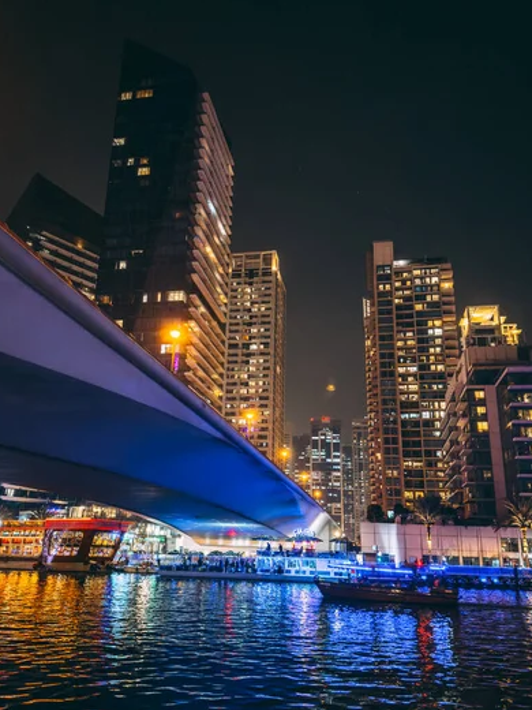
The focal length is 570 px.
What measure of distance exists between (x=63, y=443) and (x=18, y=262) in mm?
17422

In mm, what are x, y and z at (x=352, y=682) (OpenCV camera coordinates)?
(2808, 10623, 18240)

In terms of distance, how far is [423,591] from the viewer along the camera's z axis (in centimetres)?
4579

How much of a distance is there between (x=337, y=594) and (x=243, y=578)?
30426mm

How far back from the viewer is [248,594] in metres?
51.9

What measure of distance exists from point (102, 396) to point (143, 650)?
10321 millimetres

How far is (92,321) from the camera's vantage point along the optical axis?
20.4m

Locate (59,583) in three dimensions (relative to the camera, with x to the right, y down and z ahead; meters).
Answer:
(-20.25, 22.40, 54.61)

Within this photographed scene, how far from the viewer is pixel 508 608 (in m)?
45.8

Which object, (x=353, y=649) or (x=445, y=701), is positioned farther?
(x=353, y=649)

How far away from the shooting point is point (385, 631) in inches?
1203

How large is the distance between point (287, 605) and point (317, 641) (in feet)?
57.0

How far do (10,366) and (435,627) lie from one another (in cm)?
2819

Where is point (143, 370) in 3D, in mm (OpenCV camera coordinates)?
(-5247, 690, 24189)

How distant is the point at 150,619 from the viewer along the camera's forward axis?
31.6 meters

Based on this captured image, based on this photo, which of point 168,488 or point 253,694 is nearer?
point 253,694

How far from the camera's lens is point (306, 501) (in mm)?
68702

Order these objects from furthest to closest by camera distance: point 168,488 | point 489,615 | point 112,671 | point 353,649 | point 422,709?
point 168,488
point 489,615
point 353,649
point 112,671
point 422,709

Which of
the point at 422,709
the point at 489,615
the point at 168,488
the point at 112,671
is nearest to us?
the point at 422,709

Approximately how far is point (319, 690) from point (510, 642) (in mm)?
16060

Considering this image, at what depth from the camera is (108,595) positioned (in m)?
43.8

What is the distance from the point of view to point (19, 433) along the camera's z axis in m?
29.4

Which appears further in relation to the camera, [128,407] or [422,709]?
[128,407]
